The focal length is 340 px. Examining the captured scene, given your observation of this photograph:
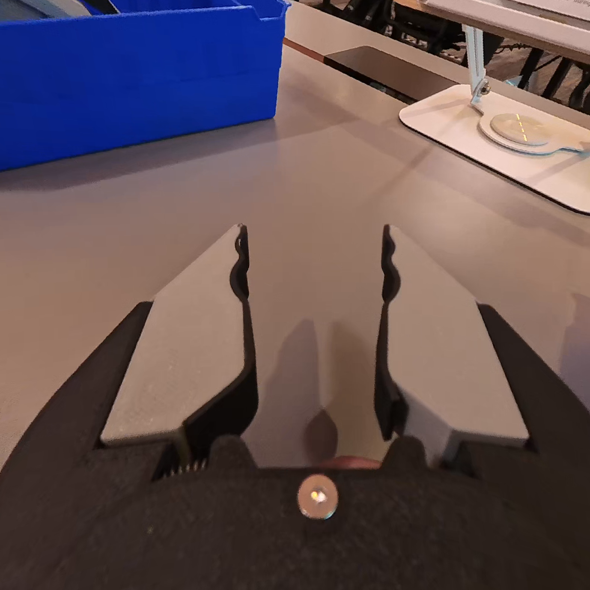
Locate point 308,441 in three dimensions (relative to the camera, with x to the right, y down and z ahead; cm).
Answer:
(0.7, 6.8, 17.2)

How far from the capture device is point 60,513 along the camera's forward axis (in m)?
0.057

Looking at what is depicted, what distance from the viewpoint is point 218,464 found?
0.061 metres

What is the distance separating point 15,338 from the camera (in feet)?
0.659

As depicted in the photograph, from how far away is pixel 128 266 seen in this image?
23.2 centimetres

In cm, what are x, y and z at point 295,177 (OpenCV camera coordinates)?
(0.1, -10.5, 29.4)

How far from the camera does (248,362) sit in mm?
77

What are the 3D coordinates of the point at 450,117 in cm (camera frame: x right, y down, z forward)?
(17.7, -20.2, 36.1)

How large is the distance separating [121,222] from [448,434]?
0.846 ft

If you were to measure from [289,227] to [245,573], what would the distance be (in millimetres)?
226

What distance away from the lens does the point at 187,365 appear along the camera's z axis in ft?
0.255

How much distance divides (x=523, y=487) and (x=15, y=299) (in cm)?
25.7

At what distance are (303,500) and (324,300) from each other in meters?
0.169

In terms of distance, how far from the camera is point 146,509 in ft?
0.174

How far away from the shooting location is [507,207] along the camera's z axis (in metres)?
0.278

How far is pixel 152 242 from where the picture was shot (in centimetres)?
24.5

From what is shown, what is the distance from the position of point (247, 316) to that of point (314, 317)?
0.406 ft
